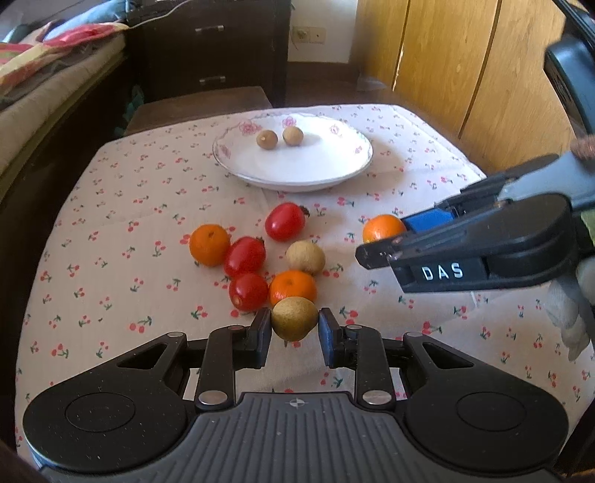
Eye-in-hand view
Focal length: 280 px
Operator: Camera distance of the point at (178, 211)? Roughly is fine.
Robot: 10 in.
Operator: closer to camera: the point at (127, 376) or the point at (334, 34)?
Robot: The point at (127, 376).
Operator: Depth-wise, which is further back, the point at (205, 117) or the point at (225, 149)?
Robot: The point at (205, 117).
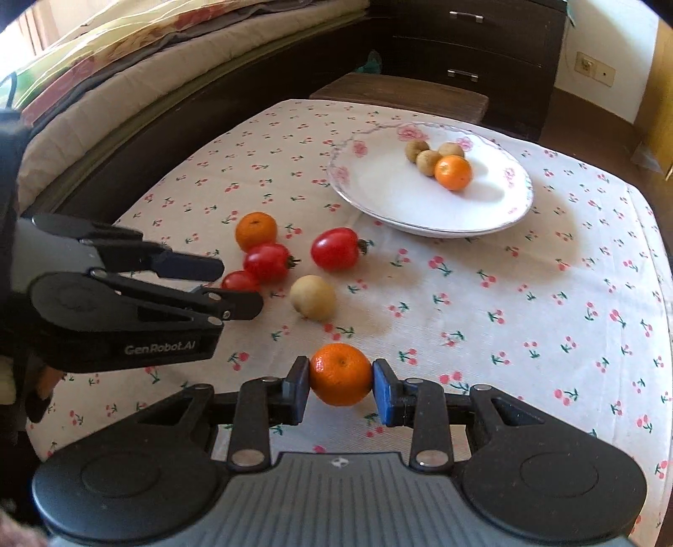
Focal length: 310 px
Operator: Camera distance of the point at (500, 369)? Roughly is fine.
Robot: 7 in.
Operator: closer to camera: the point at (247, 109) or the point at (254, 308)?
Robot: The point at (254, 308).
Operator: Depth-wise, which is further back, the point at (102, 407) or the point at (442, 455)?
Robot: The point at (102, 407).
